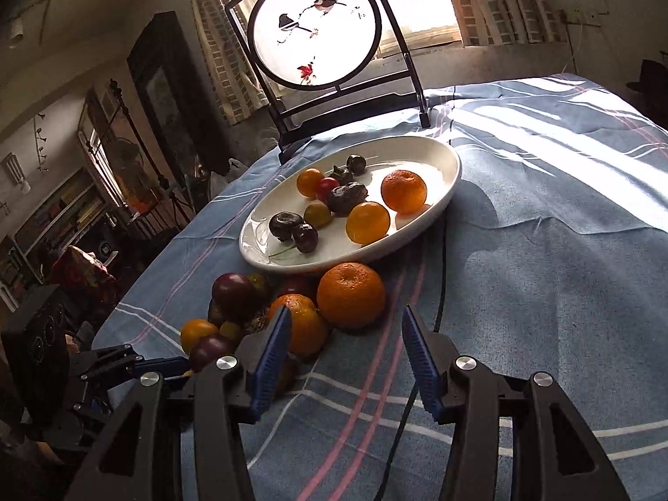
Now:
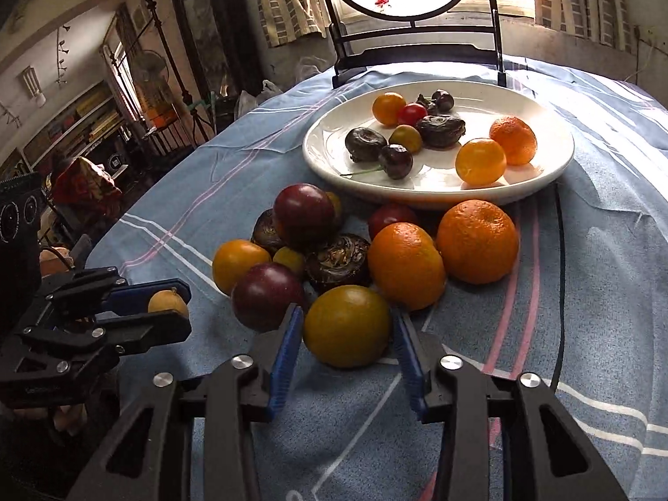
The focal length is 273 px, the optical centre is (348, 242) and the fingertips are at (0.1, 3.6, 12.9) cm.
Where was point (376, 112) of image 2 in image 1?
[300, 189]
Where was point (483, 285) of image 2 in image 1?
[362, 329]
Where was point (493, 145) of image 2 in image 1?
[376, 205]
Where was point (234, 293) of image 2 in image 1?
[190, 357]
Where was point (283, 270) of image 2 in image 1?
[222, 338]
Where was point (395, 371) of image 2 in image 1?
[288, 401]
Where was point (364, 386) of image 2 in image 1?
[273, 412]
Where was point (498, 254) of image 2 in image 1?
[356, 304]
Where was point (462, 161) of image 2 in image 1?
[349, 227]
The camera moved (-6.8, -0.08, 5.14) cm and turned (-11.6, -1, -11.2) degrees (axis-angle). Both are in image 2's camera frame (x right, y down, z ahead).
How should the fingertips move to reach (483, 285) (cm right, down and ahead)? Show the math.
In image 1: (362, 329)
Lens distortion: too large to triangulate
Estimated depth ≈ 13.5 cm
Right of the camera ≈ 7.4 cm
Down from the camera ≈ 2.4 cm
Offset = (right, down, depth) - fingertips = (7.4, 2.4, 13.5) - (0.1, 3.6, 12.9) = (7.3, -1.2, 0.6) cm
Between the fingers? no
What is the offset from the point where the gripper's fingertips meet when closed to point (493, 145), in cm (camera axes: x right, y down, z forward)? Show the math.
In image 1: (376, 205)
Lens distortion: too large to triangulate
Estimated depth ≈ 16.4 cm
Right of the camera ≈ 10.3 cm
Down from the camera ≈ -6.8 cm
Offset = (right, down, depth) - fingertips = (10.3, -6.8, 16.4) - (0.1, 3.6, 12.9) = (10.2, -10.4, 3.5) cm
Between the fingers? no
